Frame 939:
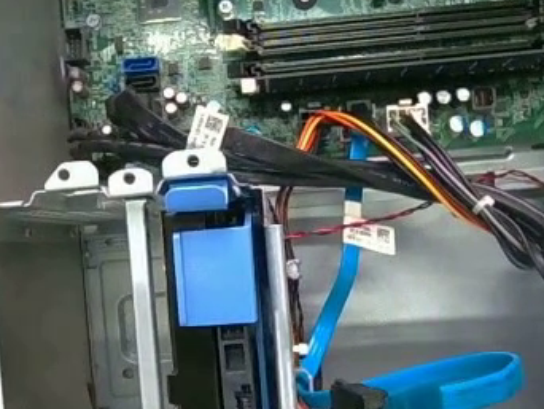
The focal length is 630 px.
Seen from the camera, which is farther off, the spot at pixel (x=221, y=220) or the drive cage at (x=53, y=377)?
the drive cage at (x=53, y=377)
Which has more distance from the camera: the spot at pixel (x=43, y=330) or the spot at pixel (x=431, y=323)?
the spot at pixel (x=431, y=323)
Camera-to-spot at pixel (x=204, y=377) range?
approximately 174mm
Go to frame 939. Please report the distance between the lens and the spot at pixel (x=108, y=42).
approximately 318mm
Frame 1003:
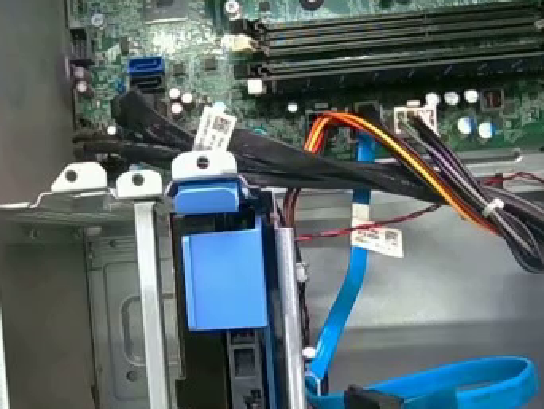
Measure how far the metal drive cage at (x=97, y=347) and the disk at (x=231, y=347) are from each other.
approximately 170mm
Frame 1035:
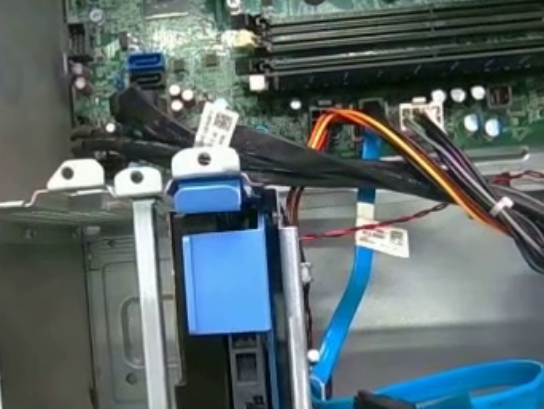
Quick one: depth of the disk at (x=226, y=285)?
approximately 162mm
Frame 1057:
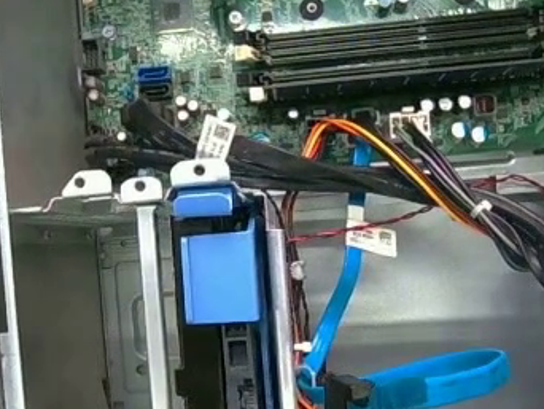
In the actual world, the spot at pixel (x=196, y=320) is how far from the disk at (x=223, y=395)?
approximately 25mm
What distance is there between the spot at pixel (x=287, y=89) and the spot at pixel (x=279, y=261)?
approximately 128mm
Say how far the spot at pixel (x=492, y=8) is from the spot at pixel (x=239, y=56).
approximately 128mm
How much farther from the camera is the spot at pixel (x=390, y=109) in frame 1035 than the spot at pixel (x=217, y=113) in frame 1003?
62mm
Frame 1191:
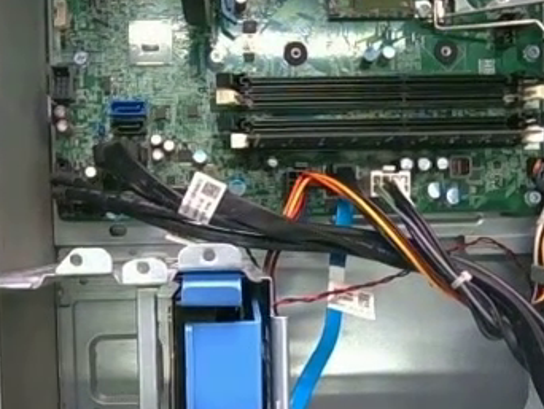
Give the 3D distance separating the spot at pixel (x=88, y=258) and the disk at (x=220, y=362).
approximately 46mm
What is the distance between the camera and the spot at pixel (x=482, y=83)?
approximately 321mm
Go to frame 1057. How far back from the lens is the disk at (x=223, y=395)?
approximately 187mm
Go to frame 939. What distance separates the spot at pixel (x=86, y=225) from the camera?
approximately 321mm
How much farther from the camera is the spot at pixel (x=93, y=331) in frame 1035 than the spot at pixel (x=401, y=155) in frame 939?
52mm
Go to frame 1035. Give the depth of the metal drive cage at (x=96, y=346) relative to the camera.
approximately 312mm
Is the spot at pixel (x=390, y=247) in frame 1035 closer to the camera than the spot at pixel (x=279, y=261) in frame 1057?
no
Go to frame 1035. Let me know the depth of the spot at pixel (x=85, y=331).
approximately 300mm
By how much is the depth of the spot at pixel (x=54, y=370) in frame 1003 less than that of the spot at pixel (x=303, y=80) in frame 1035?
38mm
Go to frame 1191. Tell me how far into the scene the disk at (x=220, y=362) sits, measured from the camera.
approximately 171mm
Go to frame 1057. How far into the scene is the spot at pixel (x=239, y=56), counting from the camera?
approximately 311mm
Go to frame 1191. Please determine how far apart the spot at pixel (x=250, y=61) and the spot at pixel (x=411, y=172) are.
approximately 97mm
